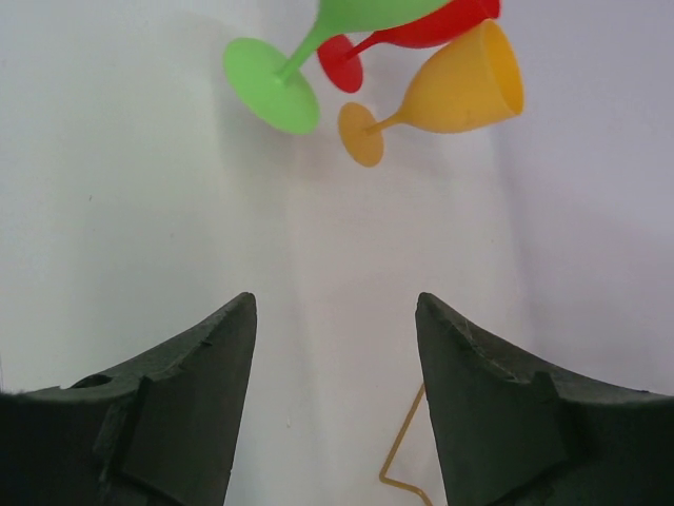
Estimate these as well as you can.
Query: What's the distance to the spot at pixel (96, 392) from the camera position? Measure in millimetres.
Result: around 64 mm
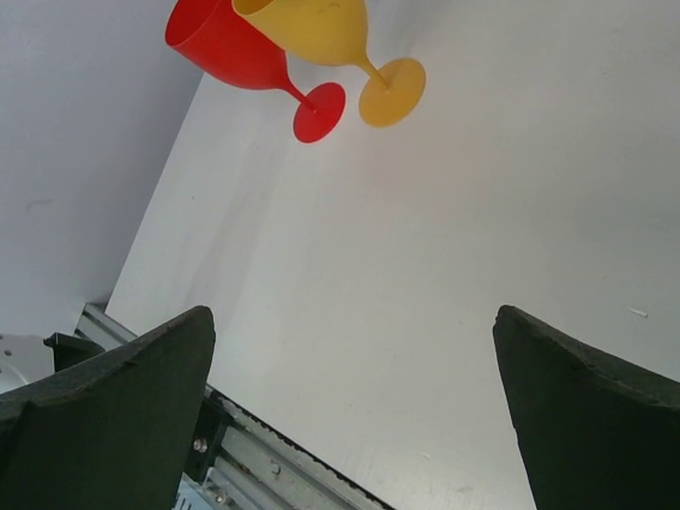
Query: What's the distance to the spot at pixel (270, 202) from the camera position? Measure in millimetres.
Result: around 528 mm
